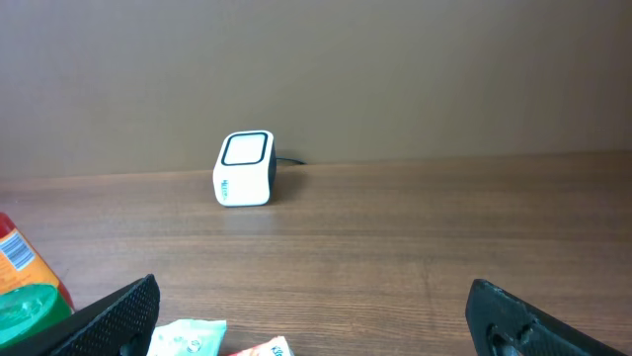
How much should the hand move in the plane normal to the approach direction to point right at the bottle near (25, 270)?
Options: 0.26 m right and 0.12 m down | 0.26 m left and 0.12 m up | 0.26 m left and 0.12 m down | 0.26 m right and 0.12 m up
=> 0.26 m left and 0.12 m down
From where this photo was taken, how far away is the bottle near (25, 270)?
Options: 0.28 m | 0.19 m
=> 0.28 m
